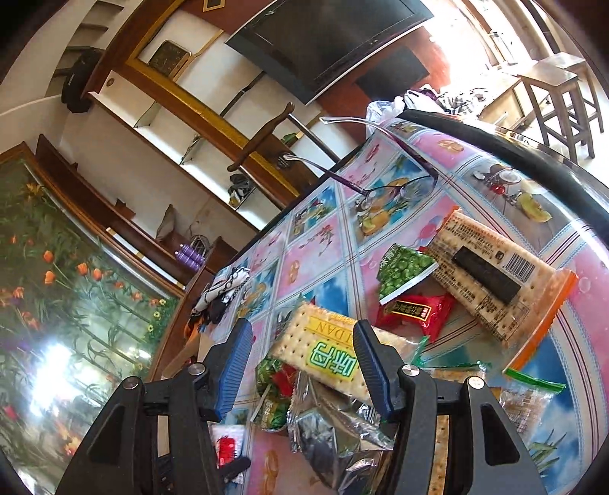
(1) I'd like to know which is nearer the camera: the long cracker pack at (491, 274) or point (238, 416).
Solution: The long cracker pack at (491, 274)
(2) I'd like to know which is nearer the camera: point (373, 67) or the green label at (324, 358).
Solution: The green label at (324, 358)
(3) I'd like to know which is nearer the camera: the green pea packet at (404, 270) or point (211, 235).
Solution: The green pea packet at (404, 270)
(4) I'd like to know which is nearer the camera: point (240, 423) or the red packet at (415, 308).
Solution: The red packet at (415, 308)
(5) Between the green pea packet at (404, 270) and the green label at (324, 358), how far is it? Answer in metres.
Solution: Approx. 0.087m
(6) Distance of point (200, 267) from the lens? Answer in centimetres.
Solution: Approx. 159.4cm
